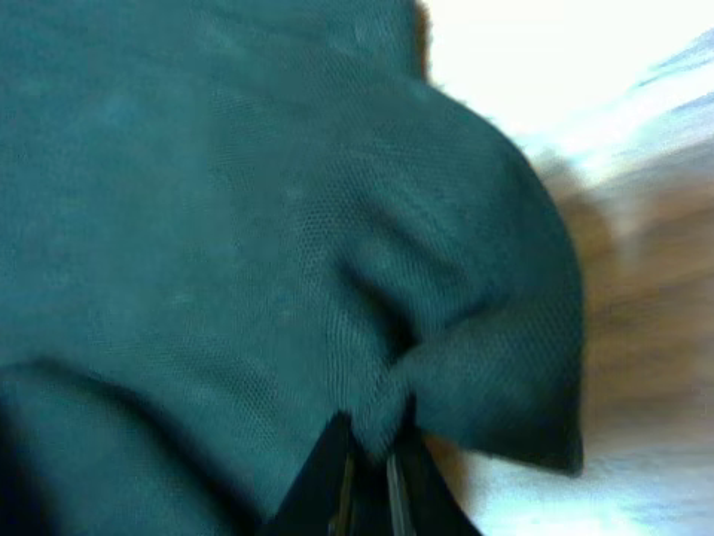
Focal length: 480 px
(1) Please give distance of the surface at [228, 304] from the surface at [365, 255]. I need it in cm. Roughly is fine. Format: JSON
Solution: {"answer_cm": 4}
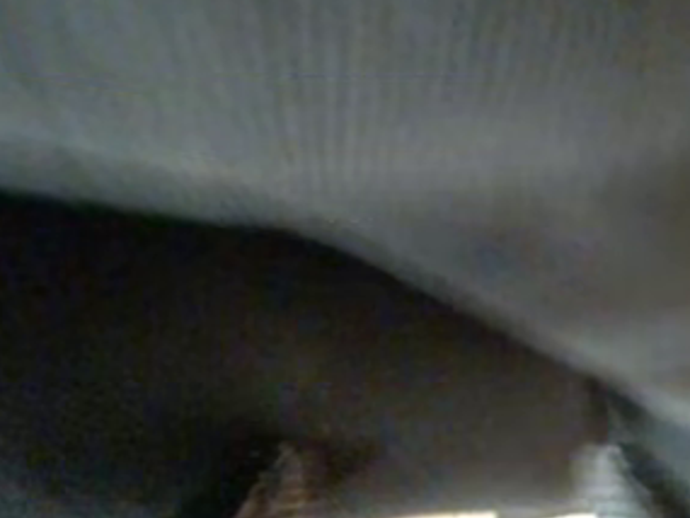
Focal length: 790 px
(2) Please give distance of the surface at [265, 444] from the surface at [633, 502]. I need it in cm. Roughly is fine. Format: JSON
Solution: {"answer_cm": 5}
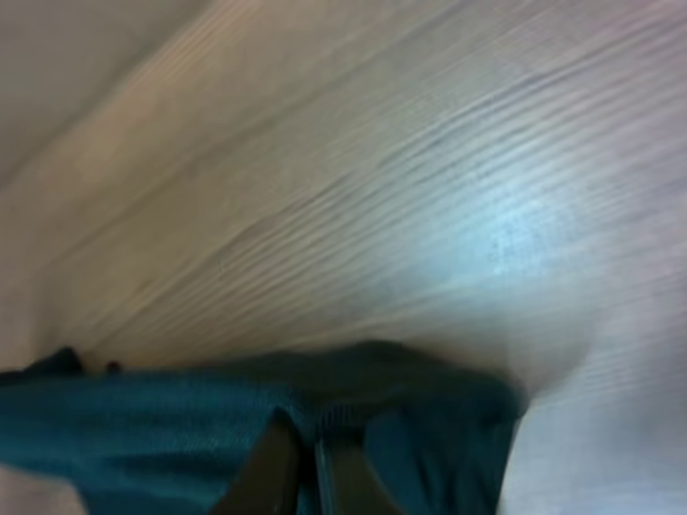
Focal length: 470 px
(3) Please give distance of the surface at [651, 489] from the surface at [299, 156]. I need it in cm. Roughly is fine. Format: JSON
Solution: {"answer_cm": 36}
